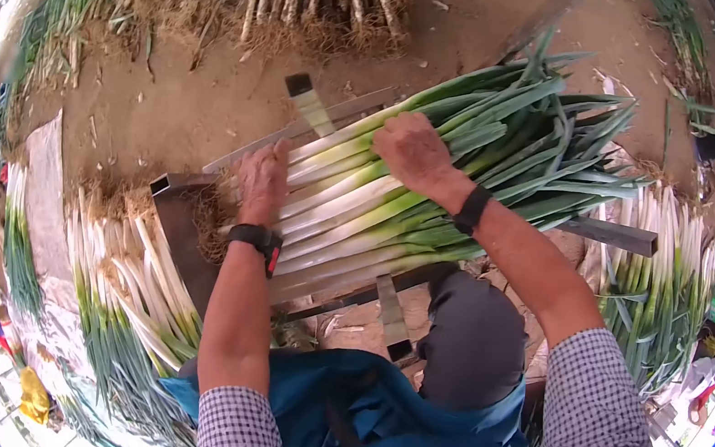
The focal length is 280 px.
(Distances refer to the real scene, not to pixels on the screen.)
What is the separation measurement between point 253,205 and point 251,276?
0.361ft

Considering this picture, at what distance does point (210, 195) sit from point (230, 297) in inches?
9.06

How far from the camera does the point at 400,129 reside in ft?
1.208

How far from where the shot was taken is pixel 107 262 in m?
0.598

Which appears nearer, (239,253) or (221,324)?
(221,324)

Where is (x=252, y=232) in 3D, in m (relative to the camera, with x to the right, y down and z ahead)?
(-0.140, 0.013, 0.357)

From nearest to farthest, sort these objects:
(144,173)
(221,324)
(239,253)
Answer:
(221,324) < (239,253) < (144,173)

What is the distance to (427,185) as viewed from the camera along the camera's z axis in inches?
14.21

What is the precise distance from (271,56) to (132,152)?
54.8 cm

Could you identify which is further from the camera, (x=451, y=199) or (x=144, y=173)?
(x=144, y=173)

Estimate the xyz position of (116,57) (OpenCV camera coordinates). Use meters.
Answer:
(-0.881, -0.588, 0.588)

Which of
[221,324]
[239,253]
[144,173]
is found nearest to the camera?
[221,324]

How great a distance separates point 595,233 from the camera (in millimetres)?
318

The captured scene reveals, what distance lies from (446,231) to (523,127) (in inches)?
8.56

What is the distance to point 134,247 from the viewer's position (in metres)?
0.634

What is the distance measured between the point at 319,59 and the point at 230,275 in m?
0.573

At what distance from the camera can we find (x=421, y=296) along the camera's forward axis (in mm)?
685

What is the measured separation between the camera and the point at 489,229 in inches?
12.38

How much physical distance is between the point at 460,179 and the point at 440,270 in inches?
7.97

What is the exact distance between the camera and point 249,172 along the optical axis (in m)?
0.415

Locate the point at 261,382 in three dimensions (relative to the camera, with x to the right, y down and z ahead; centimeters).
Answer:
(-10.2, 17.2, 25.3)

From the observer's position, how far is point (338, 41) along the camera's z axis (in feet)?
1.957
